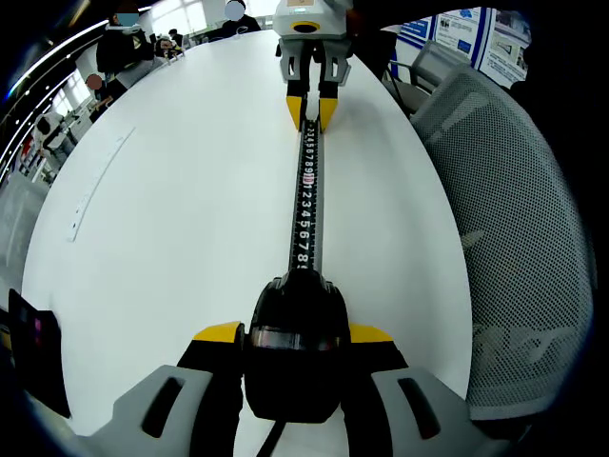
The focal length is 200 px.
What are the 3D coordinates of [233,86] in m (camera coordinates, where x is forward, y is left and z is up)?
(0.348, 0.150, 0.326)

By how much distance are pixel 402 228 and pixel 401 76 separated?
311.4 centimetres

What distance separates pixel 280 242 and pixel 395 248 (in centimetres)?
10.9

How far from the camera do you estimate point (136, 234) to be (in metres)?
0.187

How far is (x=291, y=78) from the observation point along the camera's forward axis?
0.201 metres

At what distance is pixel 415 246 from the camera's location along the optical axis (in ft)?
0.586

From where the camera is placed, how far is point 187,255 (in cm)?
17.5

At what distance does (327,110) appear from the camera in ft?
0.719

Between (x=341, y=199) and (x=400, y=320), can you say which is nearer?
(x=400, y=320)

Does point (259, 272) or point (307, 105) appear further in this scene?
point (307, 105)

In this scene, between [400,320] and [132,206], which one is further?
[132,206]

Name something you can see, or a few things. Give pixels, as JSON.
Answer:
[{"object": "black tape measure case", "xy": [296, 328]}, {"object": "grey mesh chair", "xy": [514, 219]}]

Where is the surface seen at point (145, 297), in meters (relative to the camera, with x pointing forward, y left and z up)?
(0.155, 0.161, -0.068)

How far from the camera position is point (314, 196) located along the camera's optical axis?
0.195 meters

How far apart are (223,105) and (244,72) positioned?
0.198 metres

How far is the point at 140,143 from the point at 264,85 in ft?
0.927

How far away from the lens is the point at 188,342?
0.455ft

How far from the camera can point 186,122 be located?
287 mm
